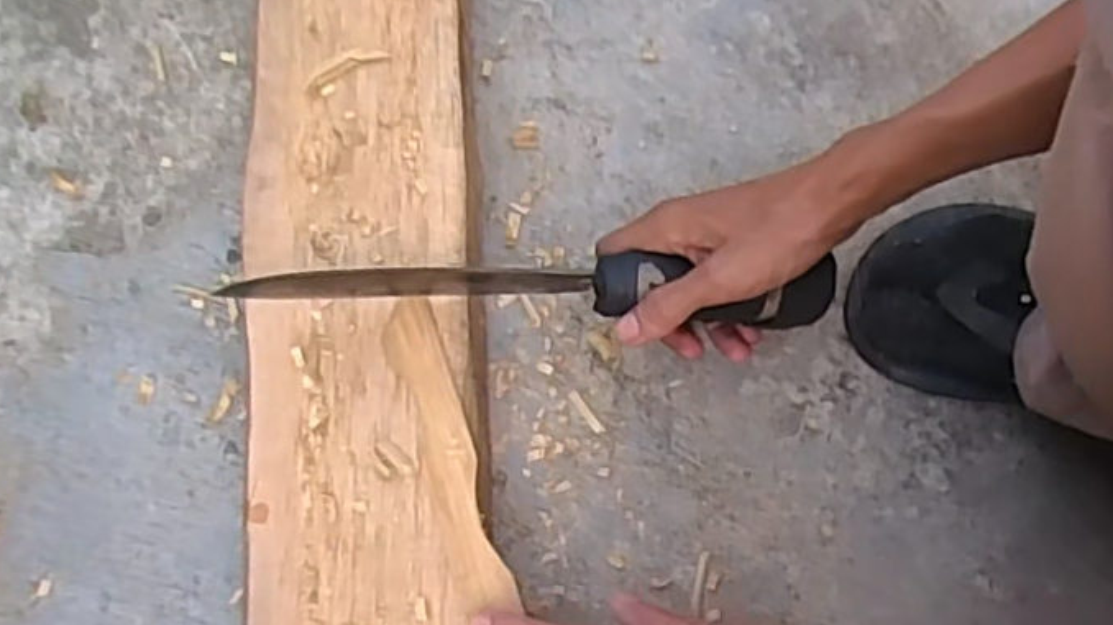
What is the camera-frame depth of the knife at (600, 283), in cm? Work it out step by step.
Edges: (218, 287), (833, 303)
Real span across the view ~ 31.6 cm
Span in the image = sqrt((833 - 218)**2 + (303 - 287)**2) = 615 px
Focal length ~ 970 px
Depth = focal length * real span / span in the image = 970 * 31.6 / 615 = 49.8 cm
